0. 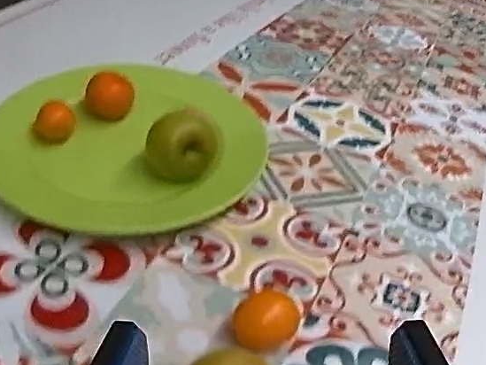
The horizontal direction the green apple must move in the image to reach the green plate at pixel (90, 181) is left.
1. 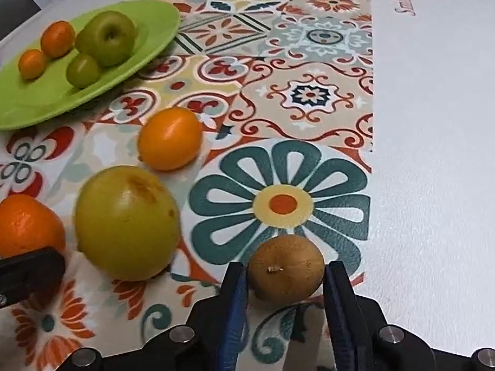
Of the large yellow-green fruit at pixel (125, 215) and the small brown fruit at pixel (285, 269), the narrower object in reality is the small brown fruit.
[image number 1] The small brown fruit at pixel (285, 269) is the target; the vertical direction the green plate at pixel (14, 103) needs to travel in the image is down.
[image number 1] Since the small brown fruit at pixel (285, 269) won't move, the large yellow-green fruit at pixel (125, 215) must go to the right in the image to meet it.
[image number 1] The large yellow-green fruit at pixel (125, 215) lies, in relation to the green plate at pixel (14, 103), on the right side of it in the image.
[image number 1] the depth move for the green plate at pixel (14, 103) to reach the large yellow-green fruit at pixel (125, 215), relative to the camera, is closer
